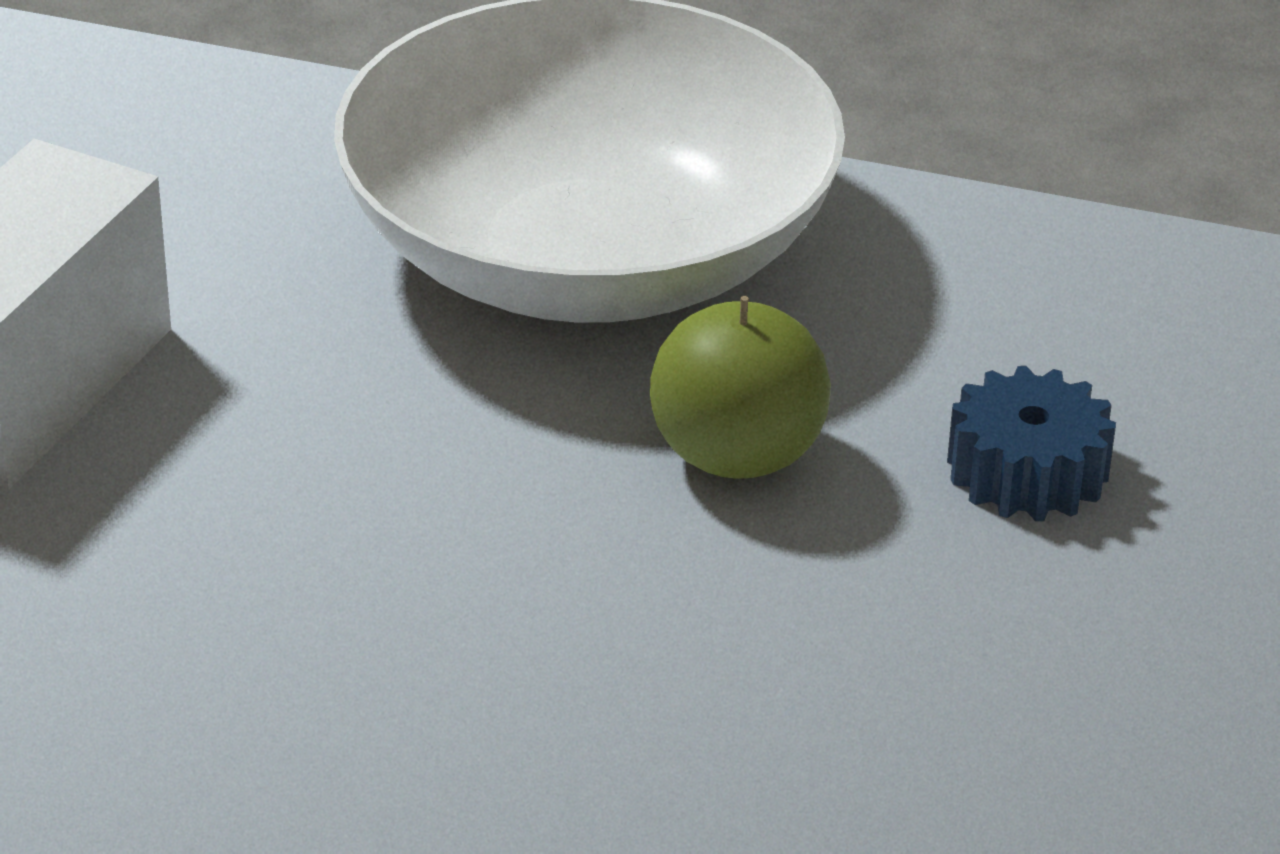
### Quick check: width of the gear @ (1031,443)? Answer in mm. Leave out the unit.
54

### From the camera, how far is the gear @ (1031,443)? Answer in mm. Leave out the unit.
1107

